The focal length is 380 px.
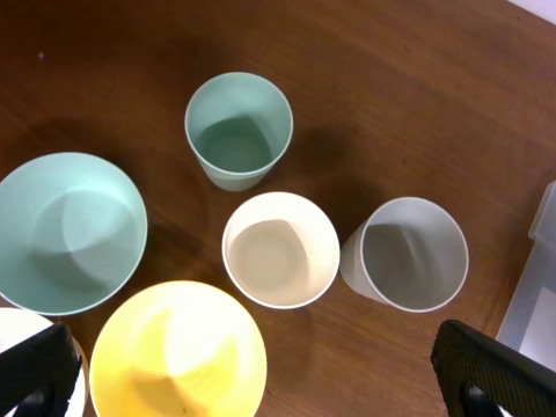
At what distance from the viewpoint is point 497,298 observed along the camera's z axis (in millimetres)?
349

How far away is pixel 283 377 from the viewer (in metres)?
0.31

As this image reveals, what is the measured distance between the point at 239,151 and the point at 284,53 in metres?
0.12

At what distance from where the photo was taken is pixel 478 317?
34.2cm

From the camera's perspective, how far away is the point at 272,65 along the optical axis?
376 millimetres

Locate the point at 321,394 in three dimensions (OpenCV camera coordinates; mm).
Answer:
(35, 152, 309)

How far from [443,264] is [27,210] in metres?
0.33

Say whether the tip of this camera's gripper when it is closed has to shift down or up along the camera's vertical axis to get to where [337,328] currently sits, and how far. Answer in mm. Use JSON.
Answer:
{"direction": "down", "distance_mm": 68}

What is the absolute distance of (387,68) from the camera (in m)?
0.39

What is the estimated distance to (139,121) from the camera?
0.34 metres

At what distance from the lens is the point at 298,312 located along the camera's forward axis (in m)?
0.32

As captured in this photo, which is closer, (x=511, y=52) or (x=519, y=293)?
(x=519, y=293)

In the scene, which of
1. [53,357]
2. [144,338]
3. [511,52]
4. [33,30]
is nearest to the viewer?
[53,357]

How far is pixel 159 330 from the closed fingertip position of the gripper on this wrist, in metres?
0.23

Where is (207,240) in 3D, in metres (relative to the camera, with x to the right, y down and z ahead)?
(-0.061, 0.028, 0.326)

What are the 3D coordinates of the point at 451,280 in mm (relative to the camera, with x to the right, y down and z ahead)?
(120, 50, 267)

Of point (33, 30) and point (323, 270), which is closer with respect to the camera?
point (323, 270)

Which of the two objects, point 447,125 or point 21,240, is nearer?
point 21,240

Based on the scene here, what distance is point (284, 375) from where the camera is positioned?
30.8 centimetres

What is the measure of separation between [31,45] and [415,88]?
1.247 feet

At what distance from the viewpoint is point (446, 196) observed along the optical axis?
0.37 metres

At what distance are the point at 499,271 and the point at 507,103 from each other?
0.581 ft

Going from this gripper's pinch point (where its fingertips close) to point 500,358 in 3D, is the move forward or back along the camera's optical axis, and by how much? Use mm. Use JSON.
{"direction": "back", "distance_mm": 21}

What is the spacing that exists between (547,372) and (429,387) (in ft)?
0.96

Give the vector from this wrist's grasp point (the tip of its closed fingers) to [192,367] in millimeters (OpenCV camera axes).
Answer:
(-63, 94, 203)

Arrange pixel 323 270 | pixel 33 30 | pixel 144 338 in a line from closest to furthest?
pixel 323 270 → pixel 144 338 → pixel 33 30

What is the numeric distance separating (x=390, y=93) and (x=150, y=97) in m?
0.24
